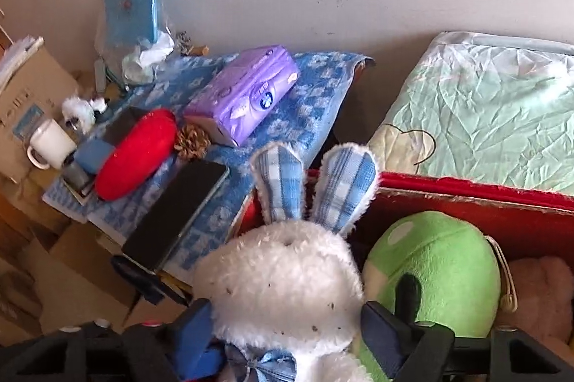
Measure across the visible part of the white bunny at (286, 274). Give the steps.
Physical size: about 7.5 cm
Endpoints: (195, 272), (359, 276)
Size in the image = sqrt((359 - 195)^2 + (276 - 272)^2) = 164 px
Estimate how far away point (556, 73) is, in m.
0.342
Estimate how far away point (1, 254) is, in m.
1.644
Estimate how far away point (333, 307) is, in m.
0.150
